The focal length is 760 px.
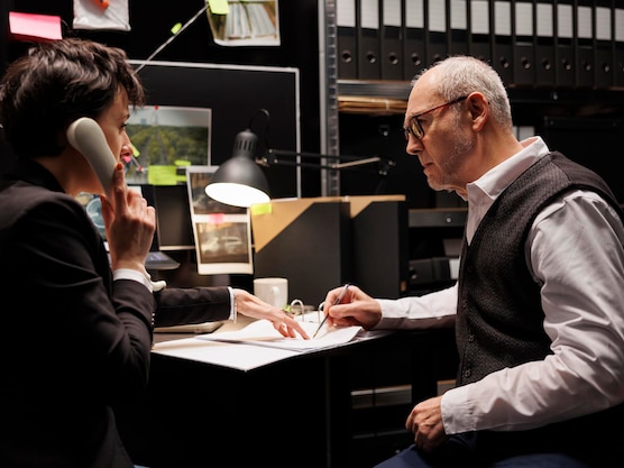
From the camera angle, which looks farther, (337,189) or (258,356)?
(337,189)

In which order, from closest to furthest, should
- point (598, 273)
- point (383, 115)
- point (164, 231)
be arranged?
point (598, 273)
point (164, 231)
point (383, 115)

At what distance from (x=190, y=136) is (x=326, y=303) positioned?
95 centimetres

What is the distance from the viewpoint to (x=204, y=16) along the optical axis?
254cm

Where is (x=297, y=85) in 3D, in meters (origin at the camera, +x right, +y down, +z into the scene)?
(-0.05, -0.52, 2.64)

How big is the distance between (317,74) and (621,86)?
3.51 feet

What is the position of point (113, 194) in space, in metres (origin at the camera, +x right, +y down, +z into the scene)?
(-0.29, -0.06, 1.09)

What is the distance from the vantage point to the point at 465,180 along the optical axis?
157 cm

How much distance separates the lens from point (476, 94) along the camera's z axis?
1512 millimetres

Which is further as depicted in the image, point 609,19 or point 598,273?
point 609,19

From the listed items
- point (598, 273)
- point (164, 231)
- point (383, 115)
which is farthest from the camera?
point (383, 115)

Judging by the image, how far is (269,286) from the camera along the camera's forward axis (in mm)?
2012

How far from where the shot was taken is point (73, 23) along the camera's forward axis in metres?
2.32

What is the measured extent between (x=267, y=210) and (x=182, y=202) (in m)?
0.28

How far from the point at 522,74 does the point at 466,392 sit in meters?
1.55

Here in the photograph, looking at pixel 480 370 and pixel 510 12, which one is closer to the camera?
pixel 480 370

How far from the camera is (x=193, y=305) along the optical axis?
5.44ft

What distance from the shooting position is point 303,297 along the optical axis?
2.15 meters

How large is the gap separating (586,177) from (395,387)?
1654mm

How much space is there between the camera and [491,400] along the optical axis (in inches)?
50.2

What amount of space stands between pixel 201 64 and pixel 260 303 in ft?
3.58

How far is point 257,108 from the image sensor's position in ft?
8.42

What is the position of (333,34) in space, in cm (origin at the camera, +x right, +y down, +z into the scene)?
(7, -63, 239)
